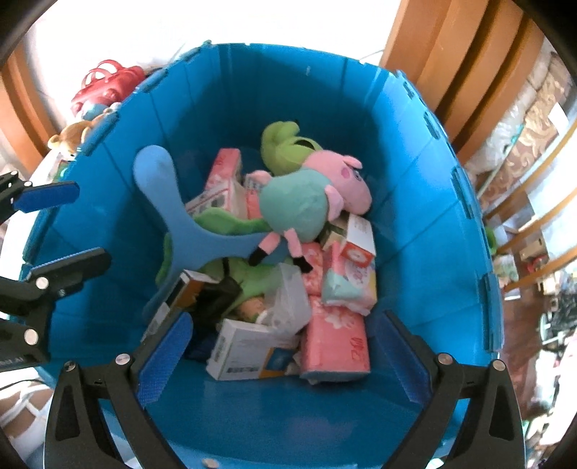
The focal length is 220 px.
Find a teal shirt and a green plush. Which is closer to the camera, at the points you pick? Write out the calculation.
Teal shirt: pixel (293, 201), depth ≈ 27.5 cm
Green plush: pixel (285, 150), depth ≈ 34.0 cm
Comparison: 27.5 < 34.0
Closer: teal shirt
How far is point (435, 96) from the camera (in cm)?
41.6
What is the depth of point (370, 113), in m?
0.374
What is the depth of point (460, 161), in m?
0.594
